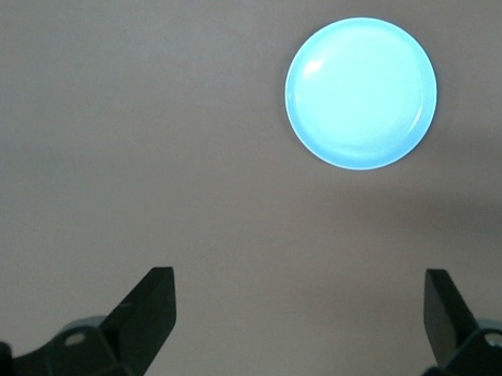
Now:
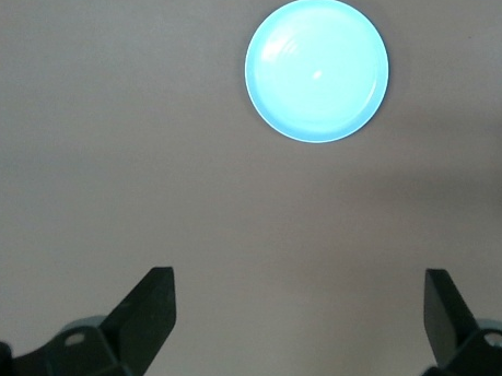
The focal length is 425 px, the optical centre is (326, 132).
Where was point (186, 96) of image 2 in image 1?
[221, 113]
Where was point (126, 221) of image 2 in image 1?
[149, 239]
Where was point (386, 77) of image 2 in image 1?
[434, 104]
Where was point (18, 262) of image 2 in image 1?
[34, 276]
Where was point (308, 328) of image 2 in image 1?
[333, 365]
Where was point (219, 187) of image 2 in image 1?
[249, 209]
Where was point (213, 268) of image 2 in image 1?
[237, 294]
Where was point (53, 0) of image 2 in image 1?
[91, 6]
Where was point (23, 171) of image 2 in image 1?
[47, 180]
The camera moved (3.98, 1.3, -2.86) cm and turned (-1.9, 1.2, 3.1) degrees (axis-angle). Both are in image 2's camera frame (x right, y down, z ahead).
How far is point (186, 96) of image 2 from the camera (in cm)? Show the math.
Same point in image 1: (221, 113)
Lens distortion: small
Without the rotation = (221, 113) rotated by (1.9, -1.2, -3.1) degrees = (210, 105)
Parallax in x = 210 - 186 = 24 px
Pixels from centre = 210 - 326 = -116 px
Depth = (focal length * move right - pixels from centre * move ahead) / parallax = (425 * 3.98 - (-116) * (-2.86)) / 24 = (1691.5 - 331.76) / 24 = 1359.74 / 24 = 56.7 cm
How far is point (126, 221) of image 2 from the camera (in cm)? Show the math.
Same point in image 1: (149, 239)
Lens distortion: small
Without the rotation = (149, 239) rotated by (1.9, -1.2, -3.1) degrees = (146, 235)
Parallax in x = 146 - 126 = 20 px
Pixels from centre = 146 - 326 = -180 px
Depth = (focal length * move right - pixels from centre * move ahead) / parallax = (425 * 3.98 - (-180) * (-2.86)) / 20 = (1691.5 - 514.8) / 20 = 1176.7 / 20 = 58.8 cm
